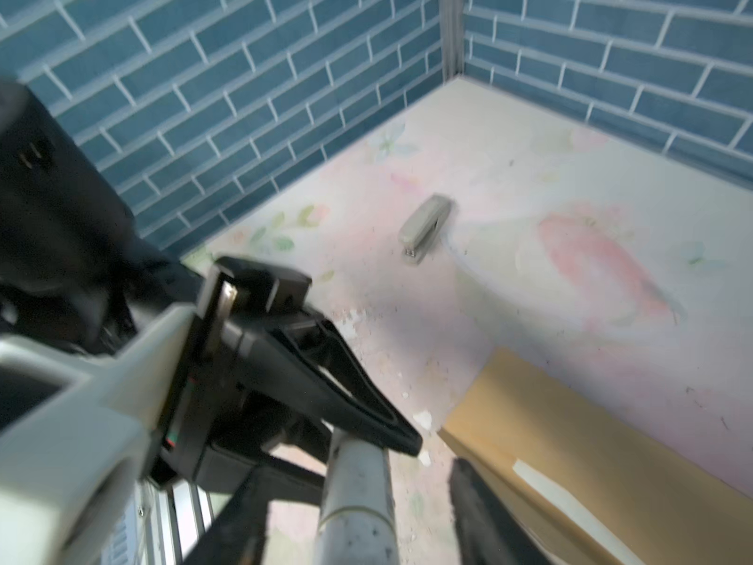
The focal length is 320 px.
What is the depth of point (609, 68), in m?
0.47
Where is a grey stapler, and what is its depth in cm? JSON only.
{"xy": [419, 232], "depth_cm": 42.6}
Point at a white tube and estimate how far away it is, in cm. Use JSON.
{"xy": [356, 526], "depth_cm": 8.7}
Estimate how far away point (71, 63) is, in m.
0.43
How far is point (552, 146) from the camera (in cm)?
49.7
